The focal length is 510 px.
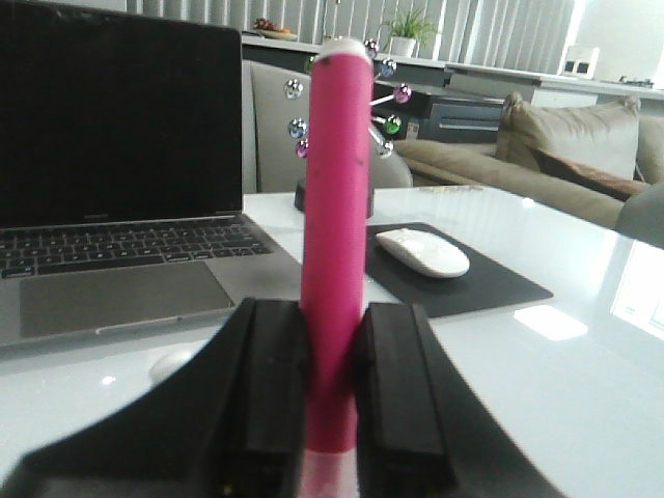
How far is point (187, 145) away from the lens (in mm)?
540

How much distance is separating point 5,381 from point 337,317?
26.9 cm

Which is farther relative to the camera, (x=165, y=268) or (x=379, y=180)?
(x=379, y=180)

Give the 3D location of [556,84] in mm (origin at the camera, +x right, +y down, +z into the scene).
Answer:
(922, -583, 2114)

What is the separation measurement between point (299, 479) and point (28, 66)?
1.622ft

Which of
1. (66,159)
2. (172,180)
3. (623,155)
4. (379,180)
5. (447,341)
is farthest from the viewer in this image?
(623,155)

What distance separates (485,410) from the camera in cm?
8.2

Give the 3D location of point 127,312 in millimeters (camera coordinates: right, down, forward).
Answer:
(-144, 61, 358)

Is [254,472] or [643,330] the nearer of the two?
[254,472]

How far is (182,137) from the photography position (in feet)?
1.76

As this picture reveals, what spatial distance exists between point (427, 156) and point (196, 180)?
1.12 meters

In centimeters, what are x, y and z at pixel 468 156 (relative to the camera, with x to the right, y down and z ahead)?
(39.6, -20.4, 149.1)

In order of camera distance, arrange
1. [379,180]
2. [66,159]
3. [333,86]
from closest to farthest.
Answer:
[333,86] < [66,159] < [379,180]

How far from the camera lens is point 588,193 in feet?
3.96

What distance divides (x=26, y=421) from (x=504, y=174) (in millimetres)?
1287

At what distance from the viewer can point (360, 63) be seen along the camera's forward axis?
10.7cm

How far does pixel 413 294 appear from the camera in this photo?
0.46m

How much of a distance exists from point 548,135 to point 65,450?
1.73 meters

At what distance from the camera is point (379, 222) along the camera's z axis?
2.124ft

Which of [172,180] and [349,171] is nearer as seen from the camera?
[349,171]

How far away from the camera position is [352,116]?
10.7cm

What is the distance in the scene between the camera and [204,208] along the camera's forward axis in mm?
564

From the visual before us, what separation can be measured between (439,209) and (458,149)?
0.86 metres
